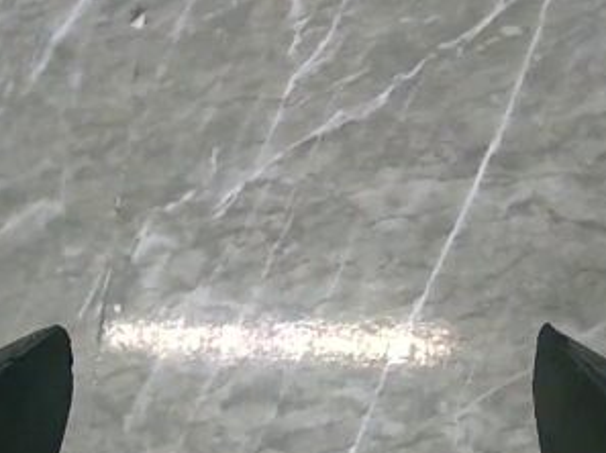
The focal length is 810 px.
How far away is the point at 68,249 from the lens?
1.381ft

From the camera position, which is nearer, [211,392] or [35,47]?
[211,392]

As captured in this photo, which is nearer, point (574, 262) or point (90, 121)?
point (574, 262)

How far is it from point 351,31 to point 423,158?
78 mm

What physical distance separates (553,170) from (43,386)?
0.859 ft

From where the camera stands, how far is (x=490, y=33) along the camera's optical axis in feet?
1.217

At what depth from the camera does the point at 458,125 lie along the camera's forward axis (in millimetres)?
364

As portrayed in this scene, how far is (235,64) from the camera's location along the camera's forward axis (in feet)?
1.363

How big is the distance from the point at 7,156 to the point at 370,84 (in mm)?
211

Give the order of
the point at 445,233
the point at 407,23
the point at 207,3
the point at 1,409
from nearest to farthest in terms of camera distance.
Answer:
the point at 1,409 < the point at 445,233 < the point at 407,23 < the point at 207,3

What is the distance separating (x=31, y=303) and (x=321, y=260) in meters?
0.160

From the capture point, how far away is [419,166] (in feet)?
1.198

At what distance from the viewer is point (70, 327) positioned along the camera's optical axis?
40.8 centimetres

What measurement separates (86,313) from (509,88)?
0.763 ft

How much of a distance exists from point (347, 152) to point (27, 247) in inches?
7.14

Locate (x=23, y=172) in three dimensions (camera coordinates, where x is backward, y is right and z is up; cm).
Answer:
(-44.6, -15.3, 2.9)

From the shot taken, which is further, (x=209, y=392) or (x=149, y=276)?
(x=149, y=276)

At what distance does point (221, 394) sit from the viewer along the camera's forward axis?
14.54 inches

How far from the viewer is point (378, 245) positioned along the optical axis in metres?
0.362

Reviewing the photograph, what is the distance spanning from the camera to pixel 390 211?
364 mm

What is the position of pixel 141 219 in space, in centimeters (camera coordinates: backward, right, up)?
(-41.0, -8.2, 0.3)

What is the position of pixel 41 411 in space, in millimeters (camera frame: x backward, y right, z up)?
(-135, -44, -31)

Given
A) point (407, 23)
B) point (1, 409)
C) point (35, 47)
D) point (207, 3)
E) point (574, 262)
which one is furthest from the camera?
point (35, 47)
